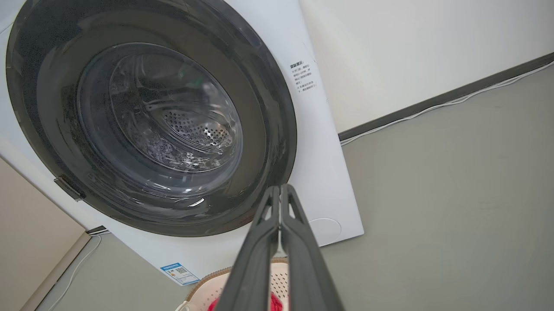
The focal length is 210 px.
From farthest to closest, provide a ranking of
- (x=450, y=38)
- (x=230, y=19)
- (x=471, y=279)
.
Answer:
(x=450, y=38)
(x=471, y=279)
(x=230, y=19)

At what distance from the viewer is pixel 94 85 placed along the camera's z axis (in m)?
0.353

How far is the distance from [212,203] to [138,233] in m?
0.251

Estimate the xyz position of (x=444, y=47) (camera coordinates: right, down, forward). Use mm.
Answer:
(536, -346, 656)

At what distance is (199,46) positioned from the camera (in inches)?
11.16

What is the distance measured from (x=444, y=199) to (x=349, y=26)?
1.791ft

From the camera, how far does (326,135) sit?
1.306 feet

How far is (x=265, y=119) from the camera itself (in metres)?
0.336

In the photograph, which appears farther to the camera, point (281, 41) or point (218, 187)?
point (218, 187)

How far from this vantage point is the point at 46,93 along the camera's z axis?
33.1 centimetres

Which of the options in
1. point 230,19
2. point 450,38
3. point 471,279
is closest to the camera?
point 230,19

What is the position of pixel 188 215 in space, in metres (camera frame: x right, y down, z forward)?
(-0.194, 0.132, 0.465)

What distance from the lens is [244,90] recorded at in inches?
12.35

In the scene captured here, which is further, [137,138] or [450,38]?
[450,38]

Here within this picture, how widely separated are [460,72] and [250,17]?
0.786 m

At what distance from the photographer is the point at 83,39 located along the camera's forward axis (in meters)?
0.287

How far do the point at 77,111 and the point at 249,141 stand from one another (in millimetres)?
319

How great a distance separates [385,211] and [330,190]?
9.14 inches

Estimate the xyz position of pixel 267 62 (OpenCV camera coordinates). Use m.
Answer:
(-0.013, -0.132, 0.299)

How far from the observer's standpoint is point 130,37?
0.288 m

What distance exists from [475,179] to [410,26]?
1.553 feet

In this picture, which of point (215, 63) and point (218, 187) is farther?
point (218, 187)

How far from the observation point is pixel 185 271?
2.069ft
